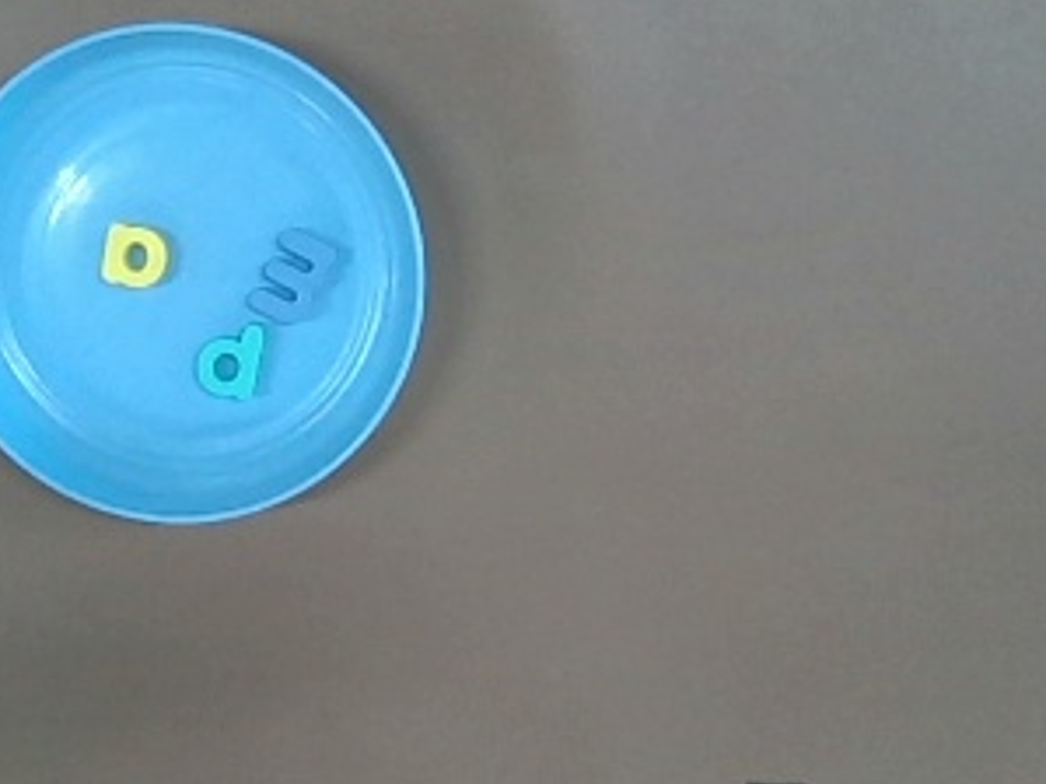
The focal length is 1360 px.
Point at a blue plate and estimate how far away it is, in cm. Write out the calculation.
Pixel: (22, 379)
Edges: (176, 26), (176, 523)
Apparent size = 523 - 26 = 497 px
Real size ≈ 19.8 cm
Depth = focal length · real size / apparent size = 1360 · 19.8 / 497 = 54.2 cm
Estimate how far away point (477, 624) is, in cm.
57.5
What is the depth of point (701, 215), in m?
0.553
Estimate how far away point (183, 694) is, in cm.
58.1
